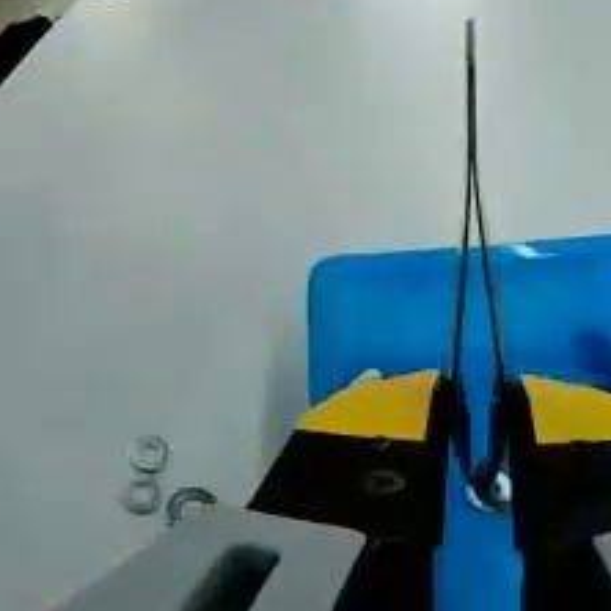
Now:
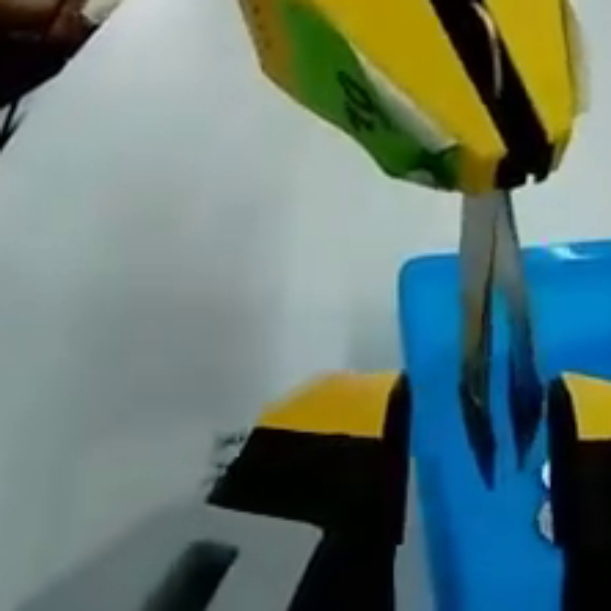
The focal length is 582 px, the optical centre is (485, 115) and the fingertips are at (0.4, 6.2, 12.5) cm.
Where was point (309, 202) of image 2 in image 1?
[243, 203]
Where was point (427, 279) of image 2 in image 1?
[346, 278]
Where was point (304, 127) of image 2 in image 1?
[243, 128]
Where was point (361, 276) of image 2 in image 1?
[285, 275]
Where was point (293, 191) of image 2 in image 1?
[229, 192]
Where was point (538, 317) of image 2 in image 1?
[468, 319]
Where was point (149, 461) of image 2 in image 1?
[79, 463]
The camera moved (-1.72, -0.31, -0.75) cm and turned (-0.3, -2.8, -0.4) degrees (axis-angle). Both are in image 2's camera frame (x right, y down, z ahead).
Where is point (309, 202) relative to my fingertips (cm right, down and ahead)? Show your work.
Match in image 1: (243, 203)
Lens distortion: too large to triangulate
Depth by eye ≈ 28.3 cm
Right of the camera ≈ -8.9 cm
Down from the camera ≈ 4.4 cm
Offset = (right, down, depth) − fingertips = (-8.9, 4.4, 28.3) − (0.4, 6.2, 12.5) = (-9.3, -1.8, 15.8) cm
Between the fingers? no
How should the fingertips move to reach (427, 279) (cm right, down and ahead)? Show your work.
Match in image 1: (346, 278)
Lens distortion: too large to triangulate
Depth by eye ≈ 18.5 cm
Right of the camera ≈ -1.9 cm
Down from the camera ≈ 5.4 cm
Offset = (right, down, depth) − fingertips = (-1.9, 5.4, 18.5) − (0.4, 6.2, 12.5) = (-2.3, -0.8, 6.0) cm
Between the fingers? no
